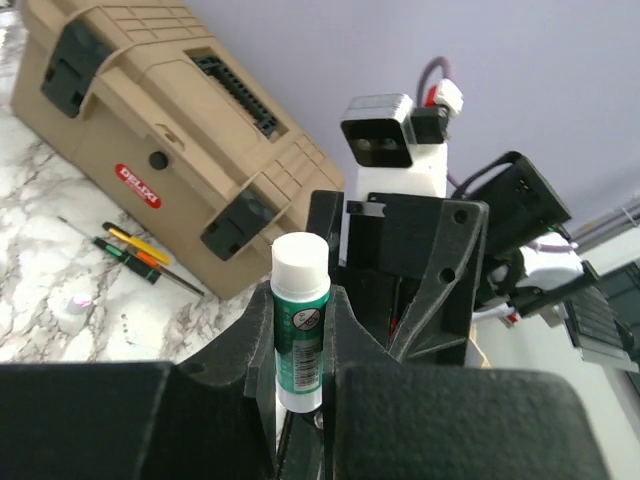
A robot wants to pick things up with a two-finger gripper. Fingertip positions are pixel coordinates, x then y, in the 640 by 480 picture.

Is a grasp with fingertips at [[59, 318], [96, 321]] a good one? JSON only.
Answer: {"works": false, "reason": "slips"}

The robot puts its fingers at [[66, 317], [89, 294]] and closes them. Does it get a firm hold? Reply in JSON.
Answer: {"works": true}

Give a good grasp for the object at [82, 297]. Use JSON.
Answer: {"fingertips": [[61, 296], [93, 314]]}

